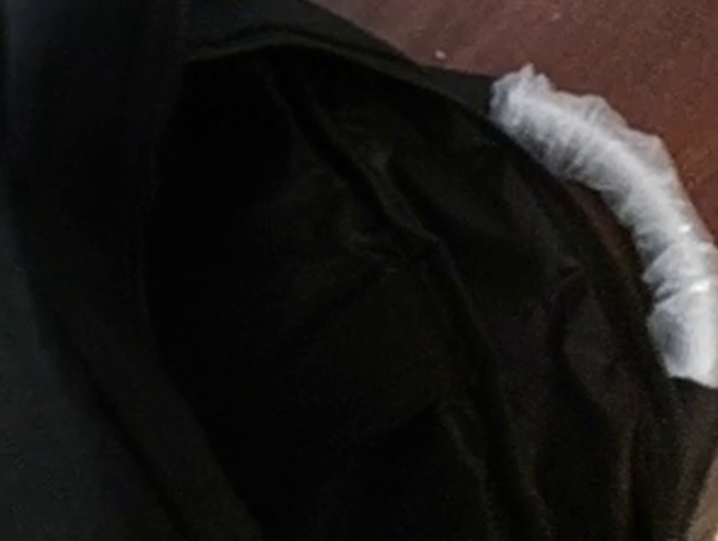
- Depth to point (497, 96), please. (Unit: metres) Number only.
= 0.216
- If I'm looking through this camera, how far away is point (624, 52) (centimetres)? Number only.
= 22.7
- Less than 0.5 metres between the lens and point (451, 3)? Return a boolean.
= True
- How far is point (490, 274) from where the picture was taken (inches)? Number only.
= 8.2
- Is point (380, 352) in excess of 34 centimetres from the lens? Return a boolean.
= False
